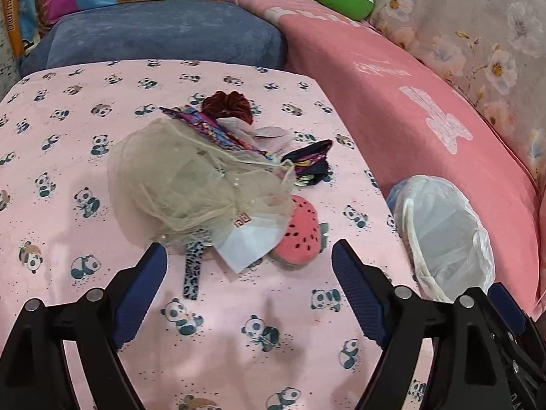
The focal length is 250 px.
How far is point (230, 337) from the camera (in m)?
0.180
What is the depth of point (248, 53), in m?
0.694
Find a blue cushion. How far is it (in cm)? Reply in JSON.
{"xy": [165, 29], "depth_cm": 55.6}
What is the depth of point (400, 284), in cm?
23.8
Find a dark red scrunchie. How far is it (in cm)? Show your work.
Location: (218, 105)
Edge pixels: (202, 102), (250, 108)
Size in pixels = sqrt((250 - 202)^2 + (108 - 102)^2) = 48 px
Real size: about 6.7 cm
Distance = focal length * real size / size in pixels = 250 * 6.7 / 48 = 34.9 cm
